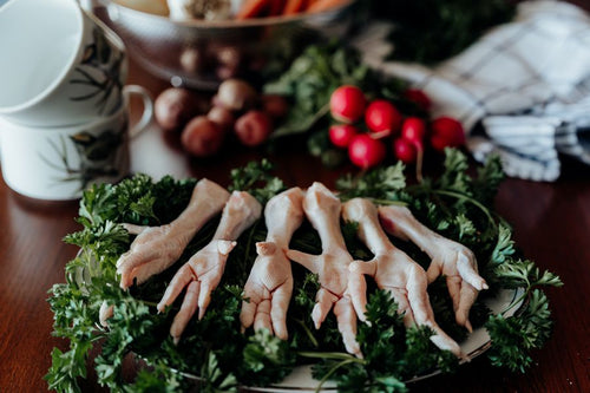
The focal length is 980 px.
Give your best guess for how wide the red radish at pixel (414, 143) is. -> Around 1.0 inches.
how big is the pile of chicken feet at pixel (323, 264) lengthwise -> Around 9.2 inches.
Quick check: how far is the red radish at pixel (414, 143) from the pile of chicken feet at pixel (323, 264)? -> Around 11.0 inches.
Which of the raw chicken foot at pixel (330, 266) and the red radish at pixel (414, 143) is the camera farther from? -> The red radish.
